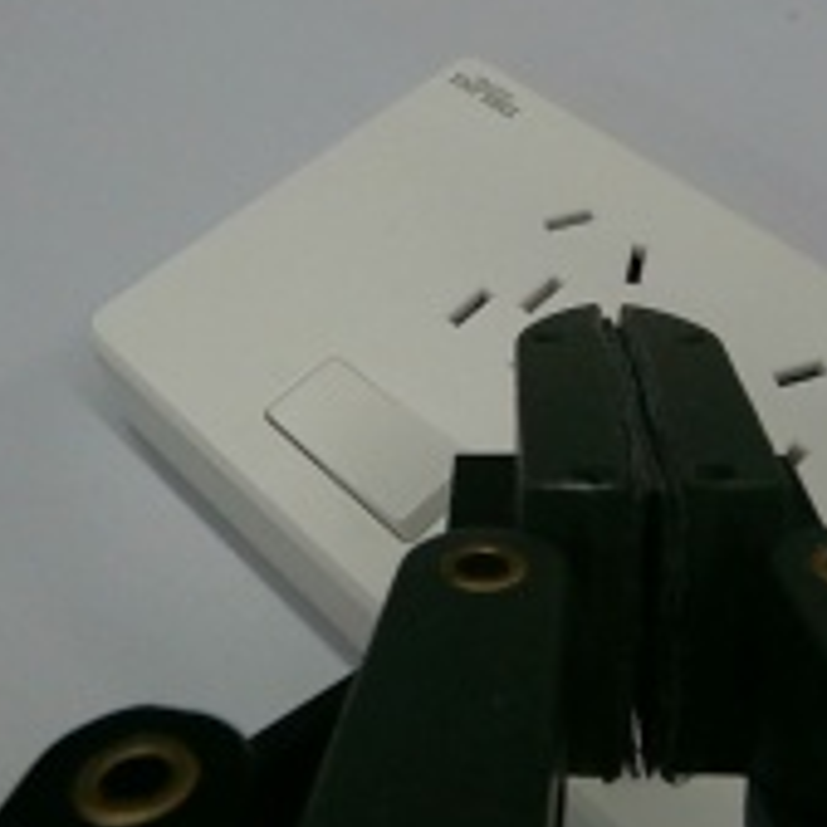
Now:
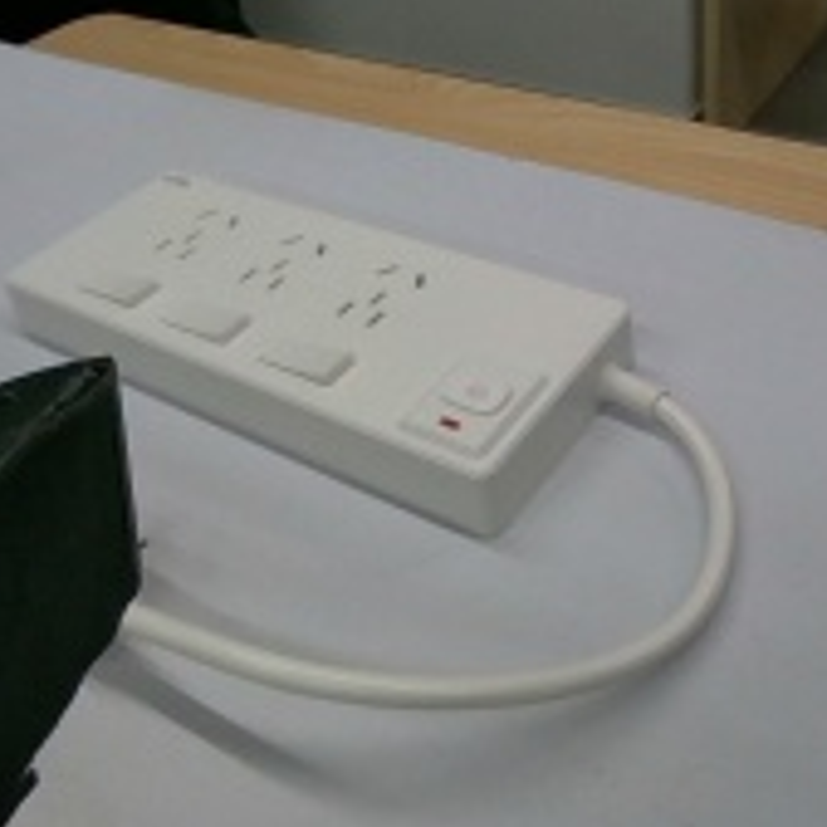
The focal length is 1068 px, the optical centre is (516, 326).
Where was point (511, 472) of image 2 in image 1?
out of view
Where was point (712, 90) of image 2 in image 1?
out of view
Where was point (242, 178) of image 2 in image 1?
[578, 57]
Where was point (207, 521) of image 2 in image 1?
out of view
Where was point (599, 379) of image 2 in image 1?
out of view
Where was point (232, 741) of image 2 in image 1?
out of view
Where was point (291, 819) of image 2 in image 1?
out of view
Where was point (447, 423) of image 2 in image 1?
out of view
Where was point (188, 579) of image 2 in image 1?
out of view
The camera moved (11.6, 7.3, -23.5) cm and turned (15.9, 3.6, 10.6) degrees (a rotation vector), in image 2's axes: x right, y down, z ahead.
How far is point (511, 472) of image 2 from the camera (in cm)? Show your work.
In image 1: out of view, so can't triangulate
Depth ≈ 29.4 cm
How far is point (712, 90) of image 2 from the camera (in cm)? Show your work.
In image 1: out of view, so can't triangulate
Depth ≈ 162.4 cm
